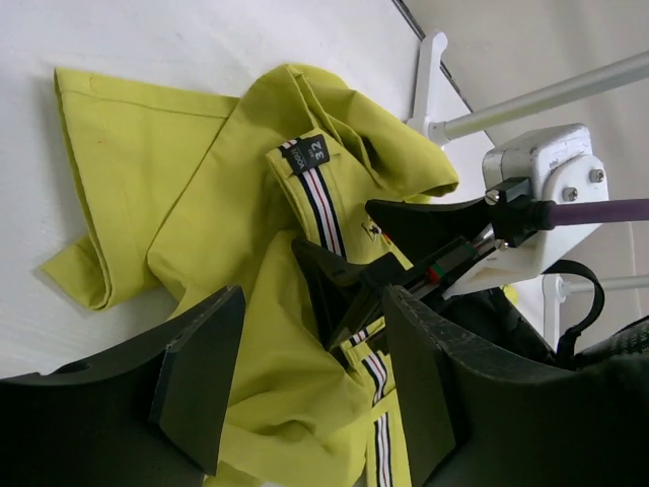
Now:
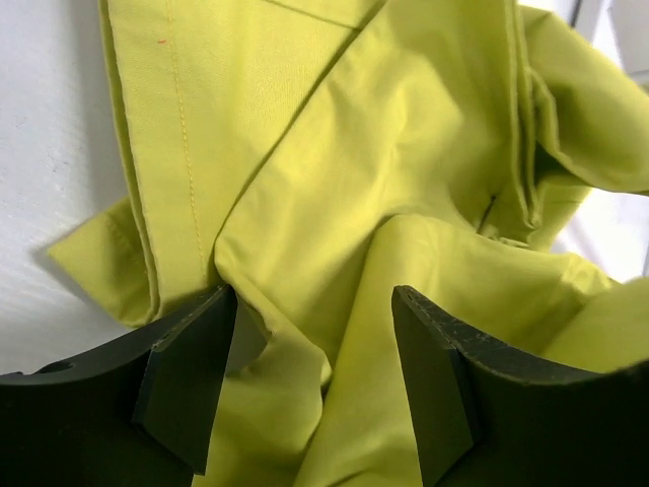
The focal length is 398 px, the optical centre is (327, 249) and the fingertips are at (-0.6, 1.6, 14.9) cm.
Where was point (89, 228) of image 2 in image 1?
[65, 254]
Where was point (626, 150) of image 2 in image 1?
[399, 171]
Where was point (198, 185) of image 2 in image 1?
[132, 220]
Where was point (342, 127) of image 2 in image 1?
[225, 179]
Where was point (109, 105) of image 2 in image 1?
[71, 180]
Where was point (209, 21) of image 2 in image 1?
[128, 127]
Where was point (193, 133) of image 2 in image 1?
[125, 191]
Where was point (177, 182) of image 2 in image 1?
[119, 220]
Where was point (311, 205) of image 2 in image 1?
[212, 229]
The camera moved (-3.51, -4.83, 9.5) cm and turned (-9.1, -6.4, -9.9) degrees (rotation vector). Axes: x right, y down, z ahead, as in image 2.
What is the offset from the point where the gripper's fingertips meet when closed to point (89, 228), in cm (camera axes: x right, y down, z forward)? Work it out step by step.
Match in image 1: (65, 254)
Lens distortion: small
Without the rotation = (65, 254) rotated by (9.1, 6.4, 9.9) degrees = (128, 153)
Parallax in y = 153 - 228 = -75 px
Pixels from centre = 153 - 249 = -96 px
Depth = (focal length × move down - pixels from centre × move ahead) / parallax = (398 × (-4.83) - (-96) × 9.5) / (-75) = (-1922.34 - (-912)) / (-75) = -1010.34 / (-75) = 13.5 cm
Right of the camera = (x - centre x) × depth / focal length = (89 - 327) × 13.5 / 398 = -8.1 cm
Down from the camera = (y - centre y) × depth / focal length = (228 - 249) × 13.5 / 398 = -0.7 cm
Offset = (right, down, depth) - fingertips = (-8.1, -0.7, 13.5) - (-0.6, 1.6, 14.9) = (-7.5, -2.3, -1.4) cm
Between the fingers? no
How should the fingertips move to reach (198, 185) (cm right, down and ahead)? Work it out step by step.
Match in image 1: (132, 220)
Lens distortion: small
Without the rotation = (132, 220) rotated by (9.1, 6.4, 9.9) degrees = (192, 129)
Parallax in y = 129 - 185 = -56 px
Pixels from centre = 129 - 249 = -120 px
Depth = (focal length × move down - pixels from centre × move ahead) / parallax = (398 × (-4.83) - (-120) × 9.5) / (-56) = (-1922.34 - (-1140)) / (-56) = -782.34 / (-56) = 14.0 cm
Right of the camera = (x - centre x) × depth / focal length = (198 - 327) × 14.0 / 398 = -4.5 cm
Down from the camera = (y - centre y) × depth / focal length = (185 - 249) × 14.0 / 398 = -2.3 cm
Offset = (right, down, depth) - fingertips = (-4.5, -2.3, 14.0) - (-0.6, 1.6, 14.9) = (-3.9, -3.9, -0.9) cm
Between the fingers? no
